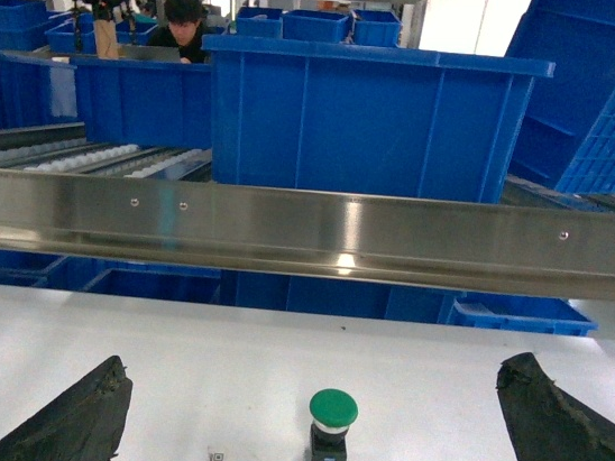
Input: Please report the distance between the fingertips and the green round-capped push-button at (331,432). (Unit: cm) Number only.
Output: 27.9
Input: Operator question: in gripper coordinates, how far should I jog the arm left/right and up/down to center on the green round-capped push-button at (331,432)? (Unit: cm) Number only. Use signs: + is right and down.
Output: 3.2, 22.2
